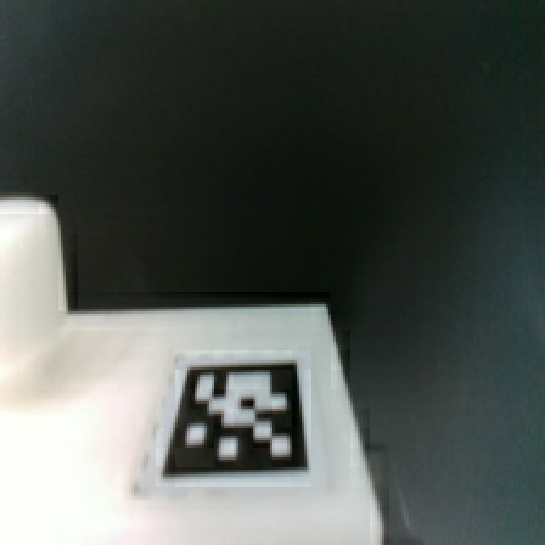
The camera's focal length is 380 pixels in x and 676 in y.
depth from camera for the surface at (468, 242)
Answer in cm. Approx. 10.4 cm.
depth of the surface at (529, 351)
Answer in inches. Approx. 4.3 in.
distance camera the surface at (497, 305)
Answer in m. Approx. 0.107 m.
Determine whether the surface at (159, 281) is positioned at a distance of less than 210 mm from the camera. Yes.
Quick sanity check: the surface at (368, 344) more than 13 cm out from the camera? No.
